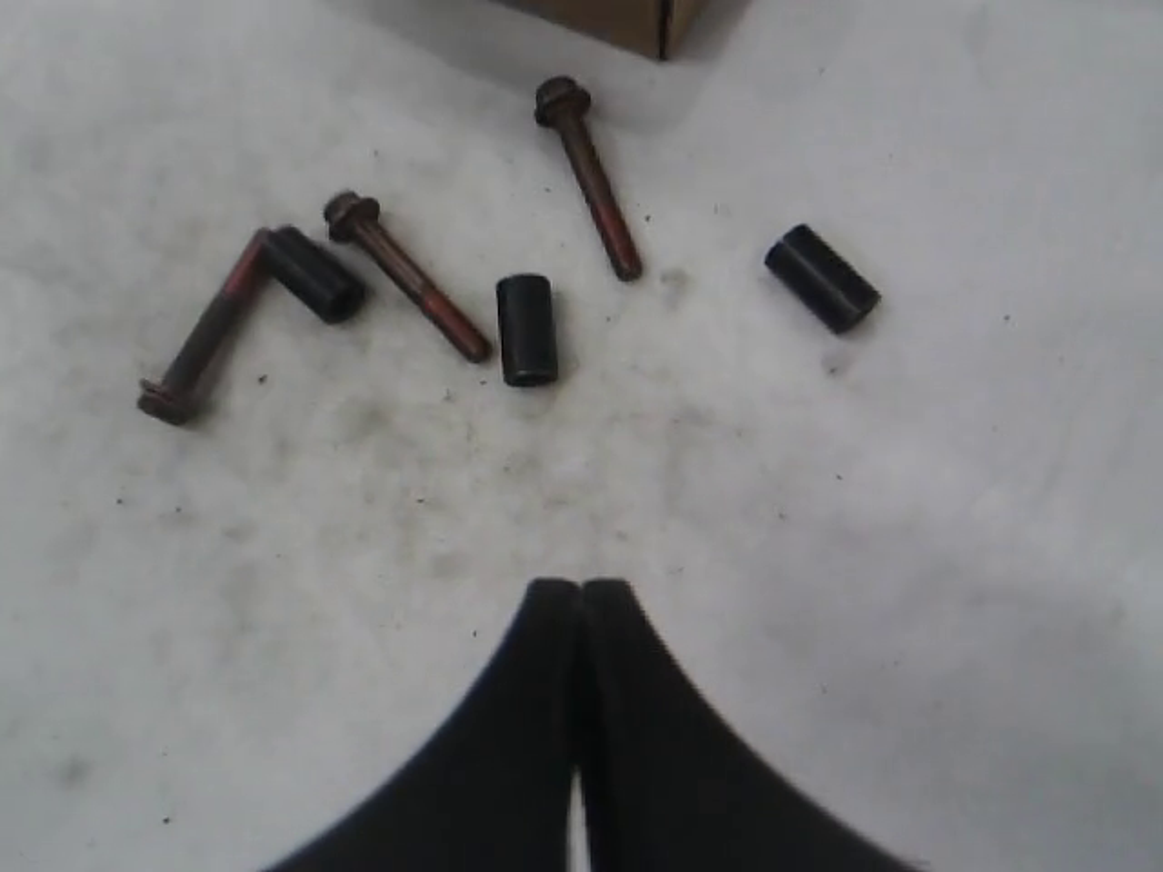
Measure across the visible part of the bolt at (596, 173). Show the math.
Real span ≈ 7.3 cm
Edges: (549, 79), (643, 266)
Span in pixels = √((643 − 549)² + (266 − 79)²) = 209 px
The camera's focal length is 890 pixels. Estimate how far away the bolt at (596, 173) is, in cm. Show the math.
Distance = focal length × real span ÷ span in pixels = 890 × 7.3 ÷ 209 = 31.1 cm
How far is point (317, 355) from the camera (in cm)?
30.4
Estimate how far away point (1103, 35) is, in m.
0.295
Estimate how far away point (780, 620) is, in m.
0.262
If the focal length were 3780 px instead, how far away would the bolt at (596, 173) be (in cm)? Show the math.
Distance = focal length × real span ÷ span in pixels = 3780 × 7.3 ÷ 209 = 132.0 cm
